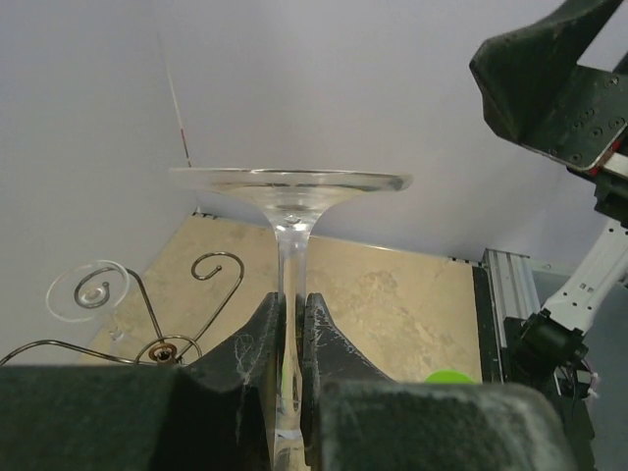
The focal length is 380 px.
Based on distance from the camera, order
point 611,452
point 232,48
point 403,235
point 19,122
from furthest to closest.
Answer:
point 403,235 → point 232,48 → point 611,452 → point 19,122

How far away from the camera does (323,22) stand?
66.1 centimetres

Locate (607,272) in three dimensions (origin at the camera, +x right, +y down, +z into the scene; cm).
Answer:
(39.7, 4.6, 51.9)

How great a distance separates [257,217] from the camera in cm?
98.9

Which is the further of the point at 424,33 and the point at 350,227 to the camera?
the point at 350,227

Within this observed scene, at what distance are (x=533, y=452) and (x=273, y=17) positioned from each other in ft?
2.539

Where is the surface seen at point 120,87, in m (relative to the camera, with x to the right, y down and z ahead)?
(-0.355, -0.270, 0.676)

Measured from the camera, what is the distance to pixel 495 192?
79.5cm

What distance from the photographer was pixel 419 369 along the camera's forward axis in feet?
2.223

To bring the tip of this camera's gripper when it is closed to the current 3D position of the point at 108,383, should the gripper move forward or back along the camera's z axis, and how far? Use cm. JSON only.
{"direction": "back", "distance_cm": 11.5}

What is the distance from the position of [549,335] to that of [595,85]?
0.490m

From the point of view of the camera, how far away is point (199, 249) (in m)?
0.899

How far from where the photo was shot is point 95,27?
599mm

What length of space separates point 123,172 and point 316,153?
1.281ft

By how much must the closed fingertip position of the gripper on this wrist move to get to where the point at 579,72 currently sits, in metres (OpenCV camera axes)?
(0.148, -0.114, 0.054)

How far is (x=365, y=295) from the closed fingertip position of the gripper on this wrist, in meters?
0.668

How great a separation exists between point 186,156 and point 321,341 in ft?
3.047

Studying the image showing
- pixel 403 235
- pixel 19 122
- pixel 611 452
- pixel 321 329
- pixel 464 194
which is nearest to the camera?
pixel 321 329

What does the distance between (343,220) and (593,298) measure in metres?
0.535

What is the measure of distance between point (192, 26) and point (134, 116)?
205mm

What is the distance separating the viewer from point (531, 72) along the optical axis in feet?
0.602

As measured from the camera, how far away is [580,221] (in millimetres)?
791

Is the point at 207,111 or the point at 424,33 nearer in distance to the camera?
the point at 424,33

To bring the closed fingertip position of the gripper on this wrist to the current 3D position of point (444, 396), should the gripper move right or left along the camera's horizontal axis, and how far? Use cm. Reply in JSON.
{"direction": "right", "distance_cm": 1.9}

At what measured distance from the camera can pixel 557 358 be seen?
0.579 meters

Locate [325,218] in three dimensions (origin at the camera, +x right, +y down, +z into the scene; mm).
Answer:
(16, -51, 948)

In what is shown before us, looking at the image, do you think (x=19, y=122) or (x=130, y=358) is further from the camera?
(x=130, y=358)
